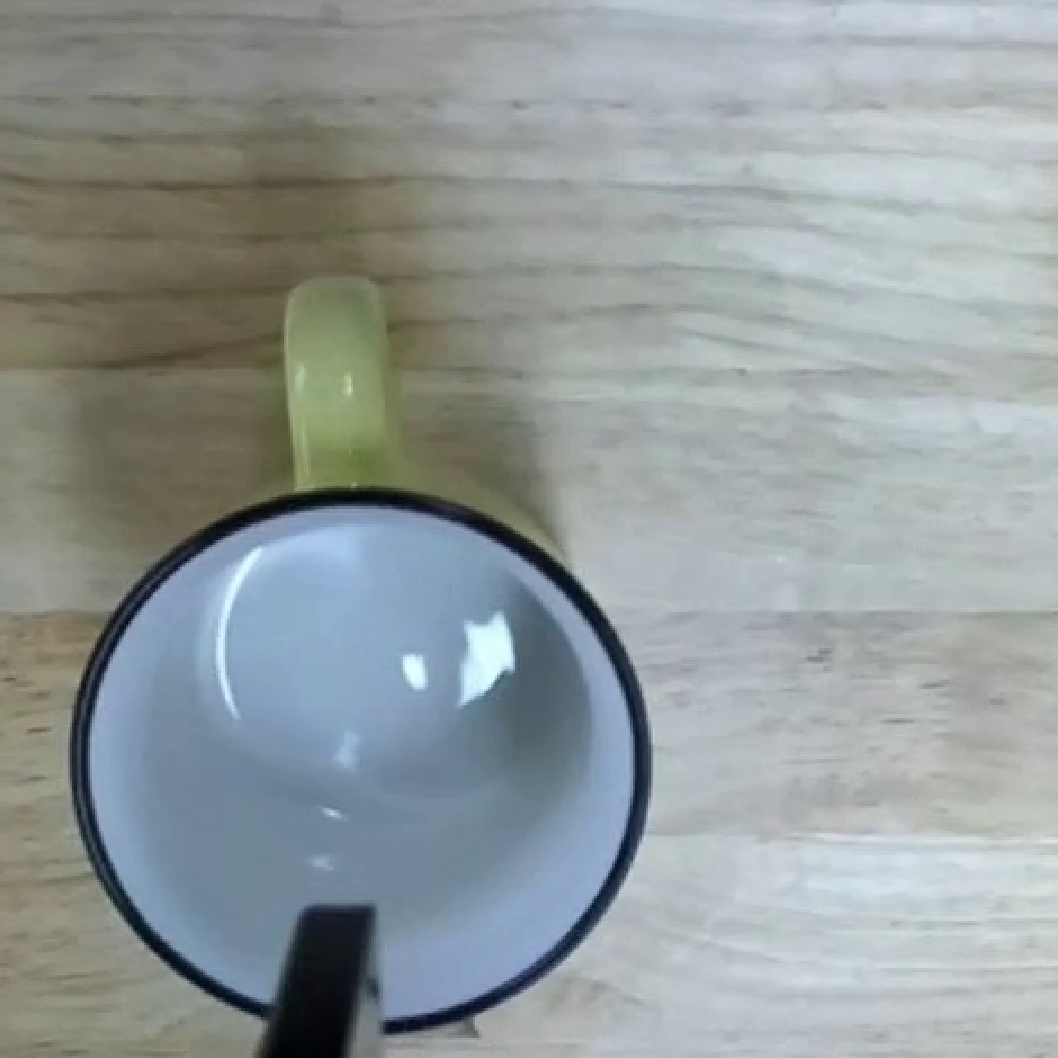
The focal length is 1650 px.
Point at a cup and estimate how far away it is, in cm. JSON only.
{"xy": [359, 710], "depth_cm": 35.2}
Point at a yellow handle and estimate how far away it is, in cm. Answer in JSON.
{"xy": [338, 350], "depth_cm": 26.8}
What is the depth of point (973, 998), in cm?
38.8
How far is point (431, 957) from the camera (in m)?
0.303
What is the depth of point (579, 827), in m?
0.300
